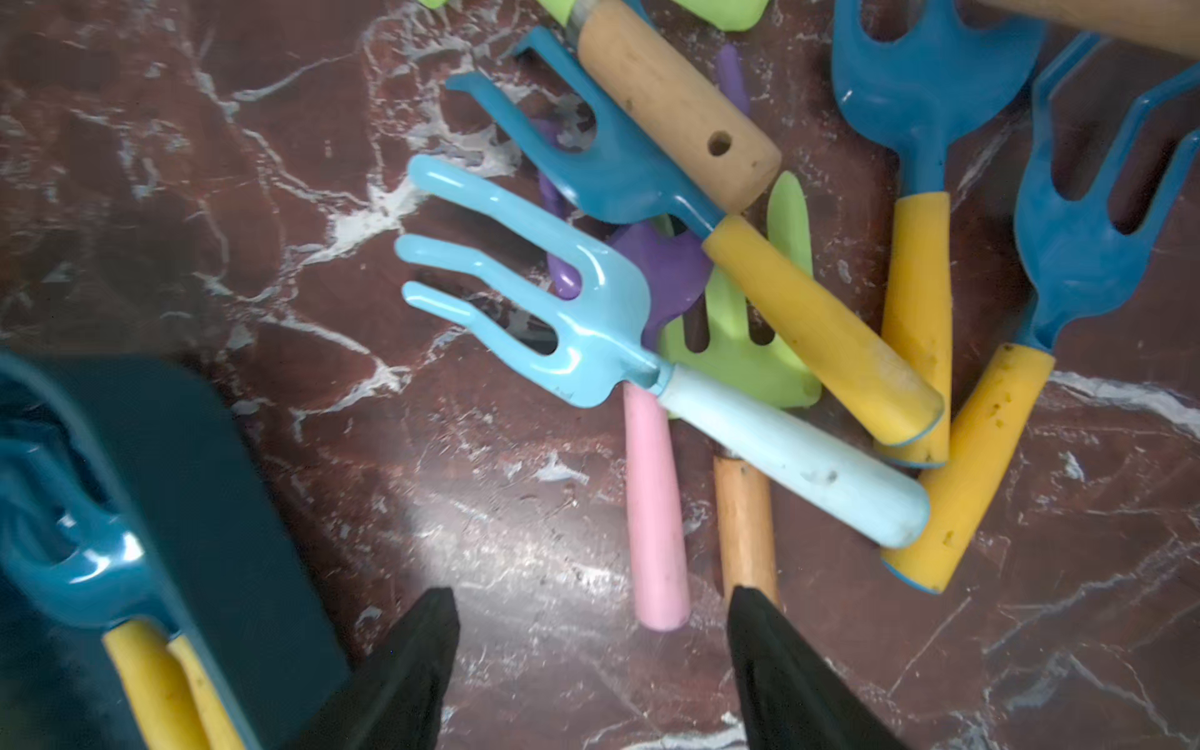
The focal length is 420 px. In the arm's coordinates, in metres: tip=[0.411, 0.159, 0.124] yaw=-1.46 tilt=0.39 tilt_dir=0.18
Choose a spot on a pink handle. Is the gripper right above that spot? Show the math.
Pink handle: pixel (651, 507)
Going straight down, the gripper lands at: (597, 464)
Gap right in the image ~ 0.024 m
Gap up in the image ~ -0.011 m
Image right, in the arm's axes = (cos(yaw), sin(yaw)) = (cos(-1.46), sin(-1.46)) = (0.111, -0.994)
Image up, in the arm's axes = (-sin(yaw), cos(yaw)) = (0.994, 0.111)
Move = gap right * image right + gap up * image up = 0.024 * (0.111, -0.994) + (-0.011) * (0.994, 0.111) = (-0.008, -0.025) m
Target = tip + move = (0.411, 0.159) + (-0.008, -0.025) = (0.403, 0.134) m
Length of the move = sqrt((-0.008)**2 + (-0.025)**2) = 0.026 m
Lined up (within 0.02 m)? 0.026 >= 0.02, so no
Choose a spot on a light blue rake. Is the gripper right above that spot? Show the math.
Light blue rake: pixel (598, 332)
Going straight down, the gripper lands at: (597, 464)
Gap right in the image ~ 0.000 m
Gap up in the image ~ 0.058 m
Image right, in the arm's axes = (cos(yaw), sin(yaw)) = (cos(-1.46), sin(-1.46)) = (0.111, -0.994)
Image up, in the arm's axes = (-sin(yaw), cos(yaw)) = (0.994, 0.111)
Move = gap right * image right + gap up * image up = 0.000 * (0.111, -0.994) + 0.058 * (0.994, 0.111) = (0.058, 0.006) m
Target = tip + move = (0.411, 0.159) + (0.058, 0.006) = (0.469, 0.165) m
Length of the move = sqrt(0.058**2 + 0.006**2) = 0.058 m
Lined up (within 0.02 m)? 0.058 >= 0.02, so no
